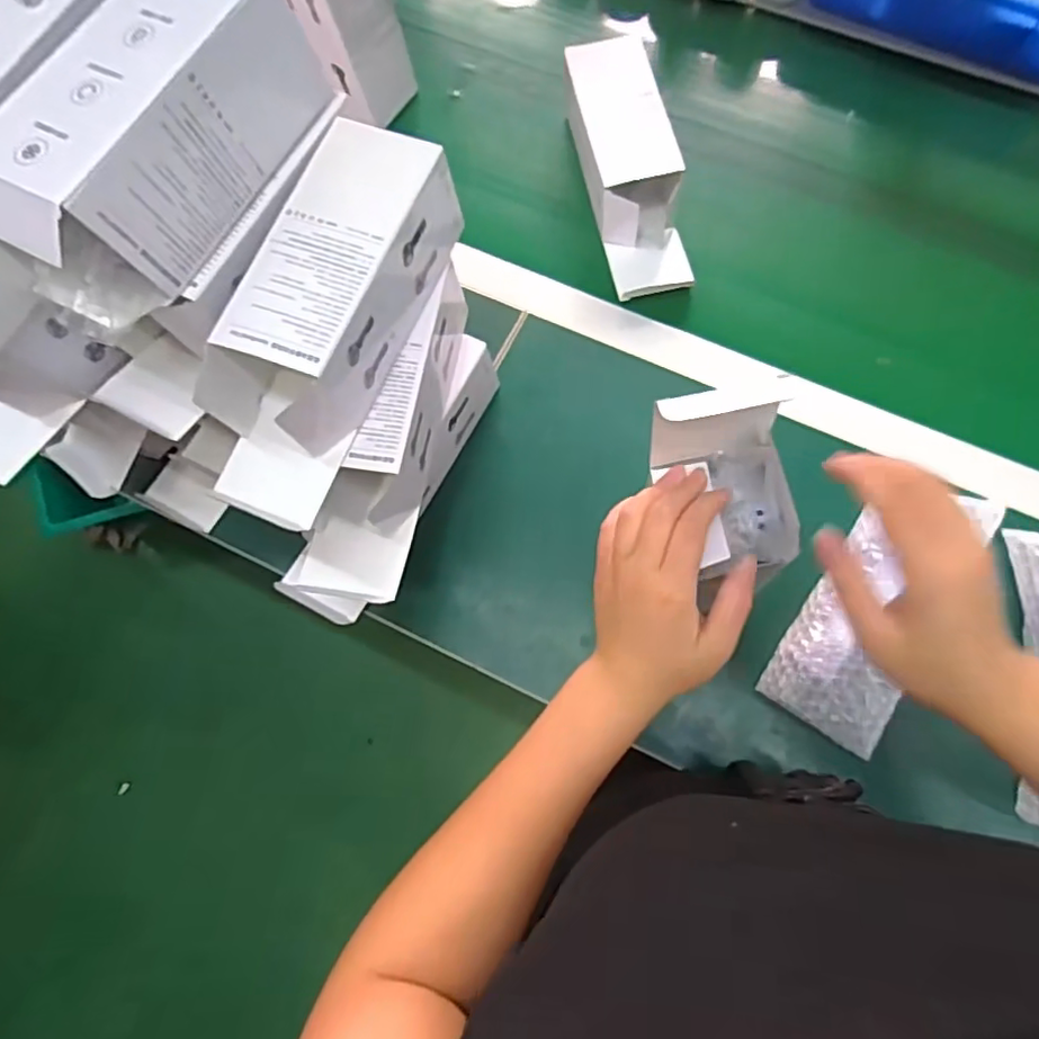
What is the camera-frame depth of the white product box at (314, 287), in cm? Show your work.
Edges: (402, 134), (241, 433)
Real span across the line of sight ≈ 20.6 cm
Span in pixels = √((402 − 241)² + (433 − 134)²) = 340 px
Focal length ≈ 660 px
Distance = focal length × real span ÷ span in pixels = 660 × 20.6 ÷ 340 = 40.0 cm
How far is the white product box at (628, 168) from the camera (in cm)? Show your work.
Edges: (598, 40), (666, 291)
Real span across the line of sight ≈ 23.9 cm
Span in pixels = √((666 − 598)² + (291 − 40)²) = 260 px
Distance = focal length × real span ÷ span in pixels = 660 × 23.9 ÷ 260 = 60.7 cm
